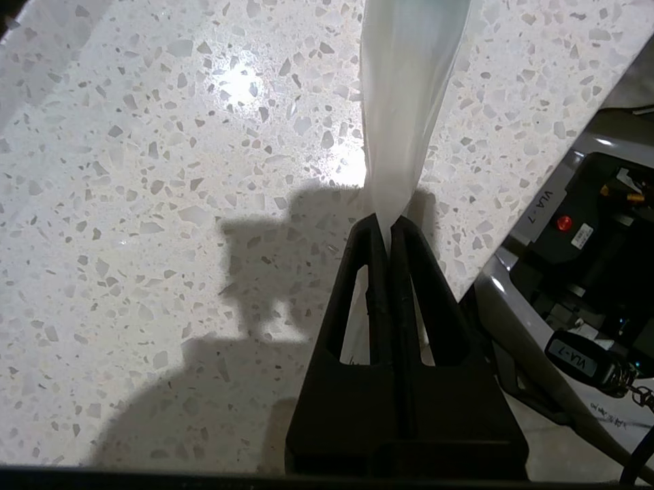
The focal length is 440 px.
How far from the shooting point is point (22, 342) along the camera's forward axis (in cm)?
14.5

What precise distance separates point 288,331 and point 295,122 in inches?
2.53

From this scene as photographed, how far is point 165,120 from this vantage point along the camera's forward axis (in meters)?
0.138

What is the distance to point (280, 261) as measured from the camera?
13.9cm

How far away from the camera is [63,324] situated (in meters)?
0.144

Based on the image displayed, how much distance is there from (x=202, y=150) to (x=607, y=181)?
0.834 metres

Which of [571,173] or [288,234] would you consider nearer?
[288,234]

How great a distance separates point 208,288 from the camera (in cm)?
14.0

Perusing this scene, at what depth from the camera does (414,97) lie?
130mm

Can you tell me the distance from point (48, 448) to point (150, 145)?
0.103m

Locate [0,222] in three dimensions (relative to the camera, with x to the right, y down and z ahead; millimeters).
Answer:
(-102, -7, 143)

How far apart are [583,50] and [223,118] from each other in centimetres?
11.0

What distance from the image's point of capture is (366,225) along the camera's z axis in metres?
0.127

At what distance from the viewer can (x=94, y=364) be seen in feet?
0.472

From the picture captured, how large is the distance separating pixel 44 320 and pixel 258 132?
0.090 metres

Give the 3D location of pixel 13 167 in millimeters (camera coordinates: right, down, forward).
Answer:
(-97, -24, 142)

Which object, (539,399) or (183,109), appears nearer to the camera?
(183,109)

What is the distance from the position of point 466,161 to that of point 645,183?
32.51 inches

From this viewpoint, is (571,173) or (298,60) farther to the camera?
(571,173)

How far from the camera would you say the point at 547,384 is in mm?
716

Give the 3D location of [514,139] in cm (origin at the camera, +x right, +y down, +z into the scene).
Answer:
(5.7, -3.2, 13.2)
